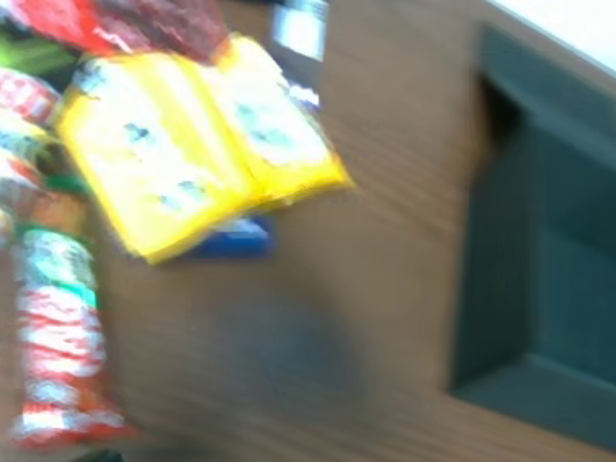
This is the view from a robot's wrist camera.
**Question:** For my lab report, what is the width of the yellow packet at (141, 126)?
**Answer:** Maybe 7.2 cm.

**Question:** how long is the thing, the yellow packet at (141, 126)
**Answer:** About 10.4 cm.

